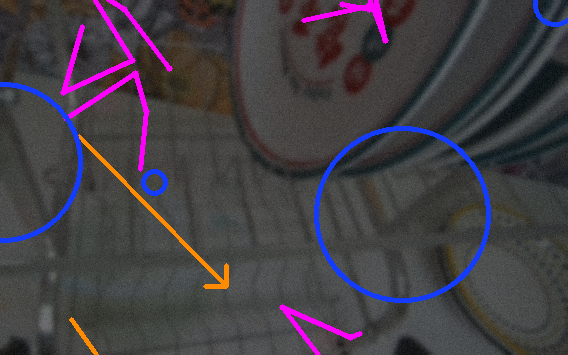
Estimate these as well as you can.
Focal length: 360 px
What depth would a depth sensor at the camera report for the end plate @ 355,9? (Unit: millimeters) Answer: 189 mm
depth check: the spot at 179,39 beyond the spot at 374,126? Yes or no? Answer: yes
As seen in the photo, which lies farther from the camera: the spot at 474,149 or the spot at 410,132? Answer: the spot at 474,149
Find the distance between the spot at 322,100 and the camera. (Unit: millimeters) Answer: 205 mm
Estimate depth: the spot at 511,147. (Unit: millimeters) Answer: 208 mm
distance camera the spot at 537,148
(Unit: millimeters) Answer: 220 mm
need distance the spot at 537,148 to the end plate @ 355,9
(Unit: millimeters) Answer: 118 mm
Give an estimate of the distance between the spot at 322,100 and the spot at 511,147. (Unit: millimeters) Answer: 95 mm
